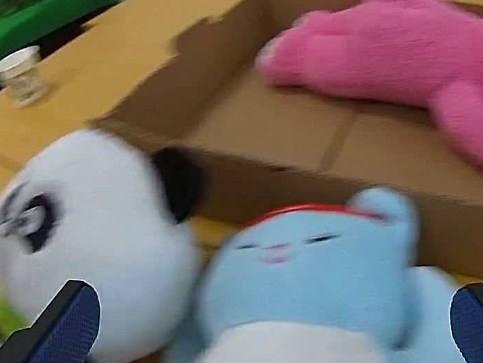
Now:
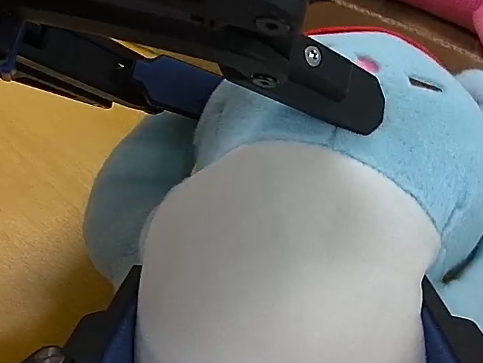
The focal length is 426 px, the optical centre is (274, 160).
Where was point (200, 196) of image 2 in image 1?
[210, 357]
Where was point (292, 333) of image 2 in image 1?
out of view
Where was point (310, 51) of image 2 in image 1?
moved
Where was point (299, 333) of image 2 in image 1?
out of view
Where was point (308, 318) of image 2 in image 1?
out of view
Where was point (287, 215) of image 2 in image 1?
out of view
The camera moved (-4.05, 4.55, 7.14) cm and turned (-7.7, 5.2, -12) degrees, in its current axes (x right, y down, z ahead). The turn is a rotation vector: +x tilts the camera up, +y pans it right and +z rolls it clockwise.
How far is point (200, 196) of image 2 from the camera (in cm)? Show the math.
In image 1: (210, 357)
Lens distortion: too large to triangulate
Estimated depth ≈ 10.9 cm
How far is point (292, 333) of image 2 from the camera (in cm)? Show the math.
In image 1: out of view, so can't triangulate
Estimated depth ≈ 9.2 cm
